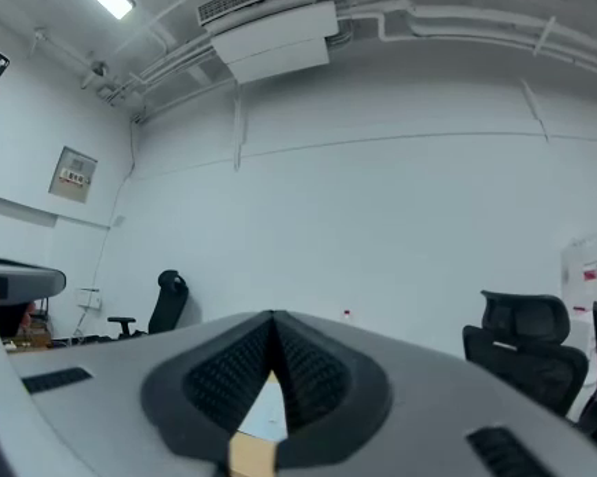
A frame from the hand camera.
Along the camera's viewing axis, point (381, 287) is 1248 mm out.
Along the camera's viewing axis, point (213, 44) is 1112 mm out.
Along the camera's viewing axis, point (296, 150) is 1524 mm out.
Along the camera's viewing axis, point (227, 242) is 1558 mm out.
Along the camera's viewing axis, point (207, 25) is 961 mm out.
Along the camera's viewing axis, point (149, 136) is 2114 mm out.
